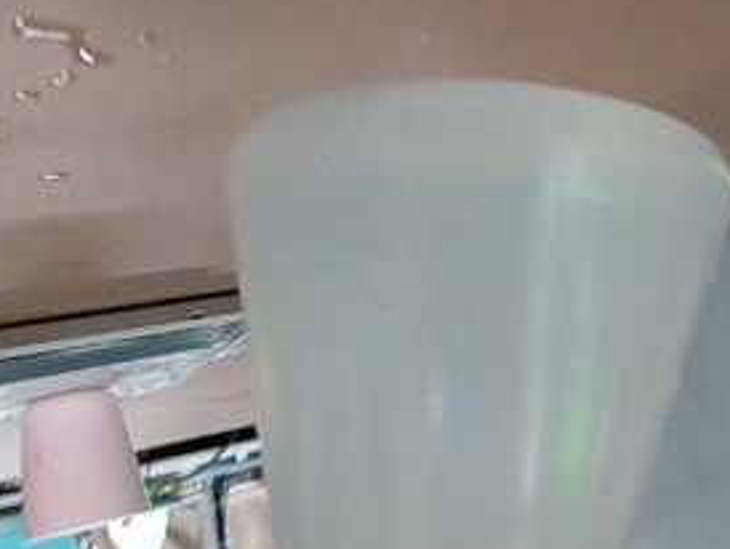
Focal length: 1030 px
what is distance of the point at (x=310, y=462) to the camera ~0.144 meters
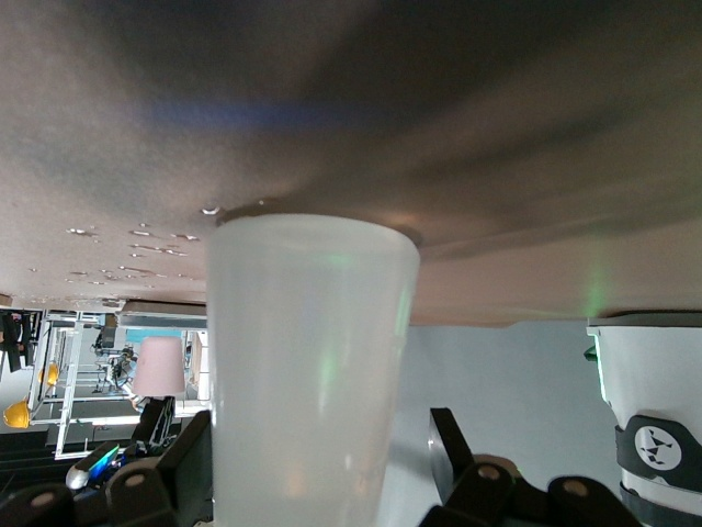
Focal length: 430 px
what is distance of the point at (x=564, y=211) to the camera ~0.105 meters
